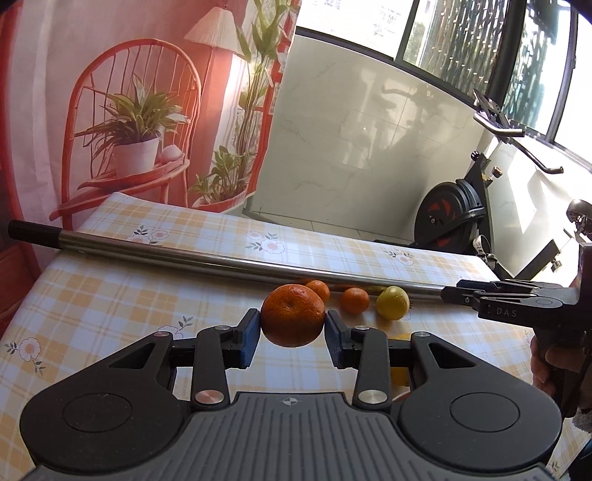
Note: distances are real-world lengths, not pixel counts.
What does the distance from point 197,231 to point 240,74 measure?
0.63 m

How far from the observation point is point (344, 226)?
5.325 ft

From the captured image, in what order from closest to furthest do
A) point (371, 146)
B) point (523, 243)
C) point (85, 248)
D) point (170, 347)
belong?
1. point (170, 347)
2. point (85, 248)
3. point (523, 243)
4. point (371, 146)

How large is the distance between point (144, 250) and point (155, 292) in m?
0.06

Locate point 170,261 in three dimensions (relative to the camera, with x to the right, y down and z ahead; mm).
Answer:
(-152, 14, 330)

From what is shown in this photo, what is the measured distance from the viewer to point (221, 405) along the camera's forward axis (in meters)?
0.06

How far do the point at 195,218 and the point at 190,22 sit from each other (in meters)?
0.50

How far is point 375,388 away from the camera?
2.50 inches

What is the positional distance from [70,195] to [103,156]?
110 millimetres

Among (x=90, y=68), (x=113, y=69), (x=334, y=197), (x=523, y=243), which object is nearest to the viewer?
(x=90, y=68)

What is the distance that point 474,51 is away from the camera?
114.3cm

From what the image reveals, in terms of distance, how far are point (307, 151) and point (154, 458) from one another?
141.2 cm

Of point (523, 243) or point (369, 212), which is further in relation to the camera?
point (369, 212)

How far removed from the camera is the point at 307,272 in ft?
1.20

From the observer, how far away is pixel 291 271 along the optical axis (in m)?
0.36

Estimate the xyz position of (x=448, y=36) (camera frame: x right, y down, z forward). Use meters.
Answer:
(0.978, -1.327, 1.115)

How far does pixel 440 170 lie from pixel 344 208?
653mm

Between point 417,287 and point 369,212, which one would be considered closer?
point 417,287

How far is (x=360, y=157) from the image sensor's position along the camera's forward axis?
1.39 meters

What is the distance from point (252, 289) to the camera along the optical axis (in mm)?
352

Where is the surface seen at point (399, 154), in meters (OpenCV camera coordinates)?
(0.606, -0.535, 1.400)

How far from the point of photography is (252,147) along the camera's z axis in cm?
105.8

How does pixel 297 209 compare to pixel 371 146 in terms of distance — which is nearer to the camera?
pixel 371 146
